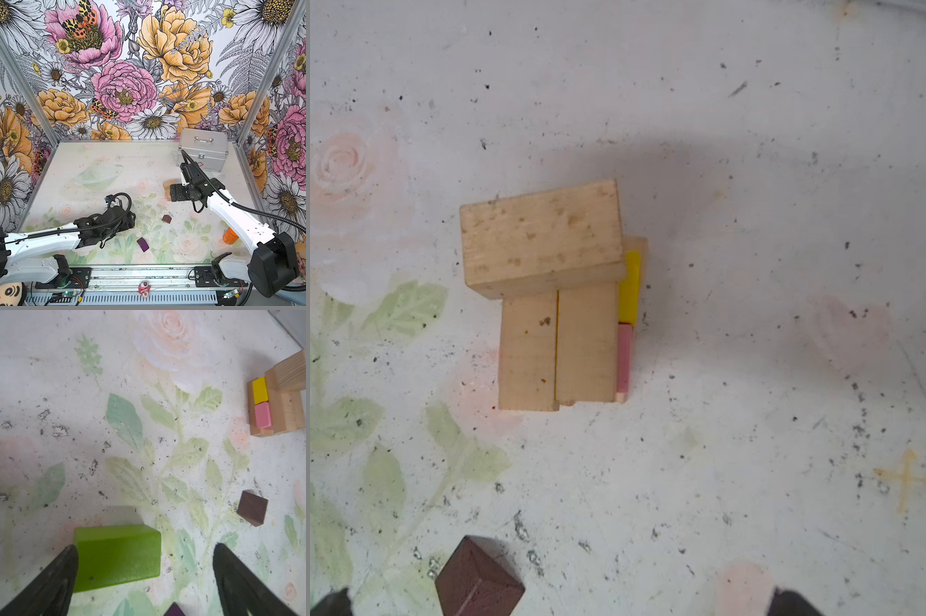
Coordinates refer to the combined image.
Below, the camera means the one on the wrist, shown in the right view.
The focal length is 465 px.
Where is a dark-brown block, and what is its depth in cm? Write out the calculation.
Pixel: (478, 585)
Edges: (442, 569), (511, 614)
Span in pixels = √((511 − 442)² + (614 − 569)²) = 82 px
True span ≈ 4.0 cm
Depth = focal length × true span ÷ span in pixels = 465 × 4.0 ÷ 82 = 22.7 cm
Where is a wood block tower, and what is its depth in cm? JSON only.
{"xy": [556, 301], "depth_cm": 19.5}
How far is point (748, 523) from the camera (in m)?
0.218
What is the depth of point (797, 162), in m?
0.225
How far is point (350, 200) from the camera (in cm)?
26.7
